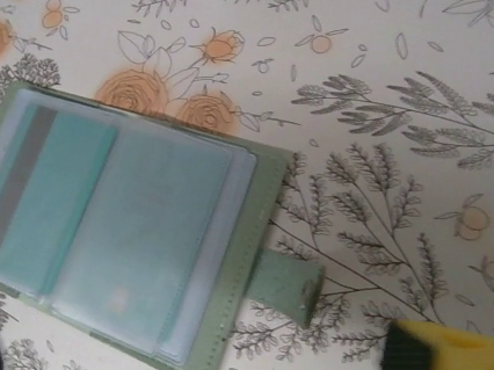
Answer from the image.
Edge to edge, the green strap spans 27 mm.
